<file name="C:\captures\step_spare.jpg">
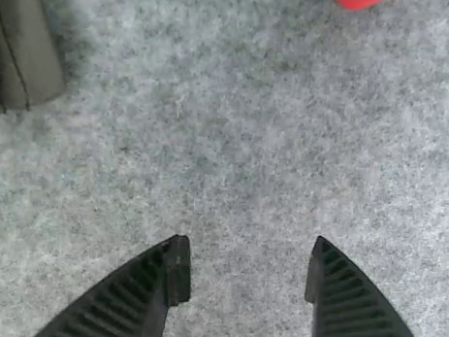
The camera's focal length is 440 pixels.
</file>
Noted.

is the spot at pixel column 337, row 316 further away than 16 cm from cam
No

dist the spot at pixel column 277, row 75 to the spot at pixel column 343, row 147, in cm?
3.2 cm

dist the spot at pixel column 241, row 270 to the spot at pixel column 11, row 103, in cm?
8.9 cm

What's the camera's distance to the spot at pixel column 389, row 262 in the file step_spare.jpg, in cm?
15.5 cm

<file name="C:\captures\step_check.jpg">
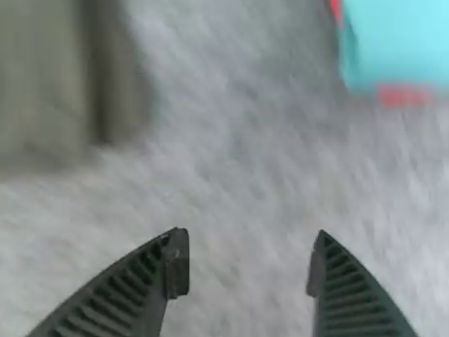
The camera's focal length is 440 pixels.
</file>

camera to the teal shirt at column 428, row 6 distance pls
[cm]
13.3 cm

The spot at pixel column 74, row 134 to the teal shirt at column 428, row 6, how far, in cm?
13.3 cm

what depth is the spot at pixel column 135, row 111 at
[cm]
17.6 cm

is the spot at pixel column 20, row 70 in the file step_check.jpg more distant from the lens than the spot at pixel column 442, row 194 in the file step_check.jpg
No

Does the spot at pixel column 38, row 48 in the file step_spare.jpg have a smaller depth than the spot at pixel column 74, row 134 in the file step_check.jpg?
Yes

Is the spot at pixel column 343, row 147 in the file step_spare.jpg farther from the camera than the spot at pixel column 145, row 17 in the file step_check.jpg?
No

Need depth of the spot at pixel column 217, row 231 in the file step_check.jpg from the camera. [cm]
18.9 cm

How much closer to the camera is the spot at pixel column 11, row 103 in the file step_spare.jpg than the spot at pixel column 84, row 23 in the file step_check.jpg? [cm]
3.9 cm

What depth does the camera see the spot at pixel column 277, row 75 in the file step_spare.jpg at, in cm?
14.0 cm

